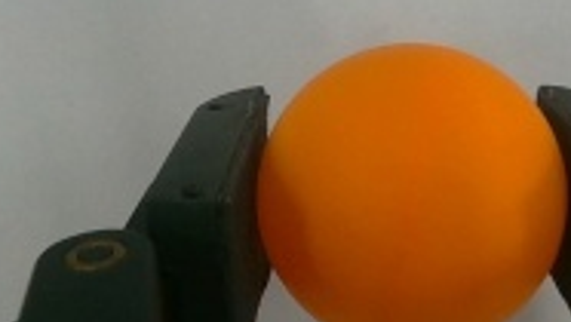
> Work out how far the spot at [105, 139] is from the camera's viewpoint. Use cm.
~14.3 cm.
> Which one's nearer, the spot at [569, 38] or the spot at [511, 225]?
The spot at [511, 225].
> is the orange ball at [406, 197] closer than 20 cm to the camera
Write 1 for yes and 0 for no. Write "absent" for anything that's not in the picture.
1
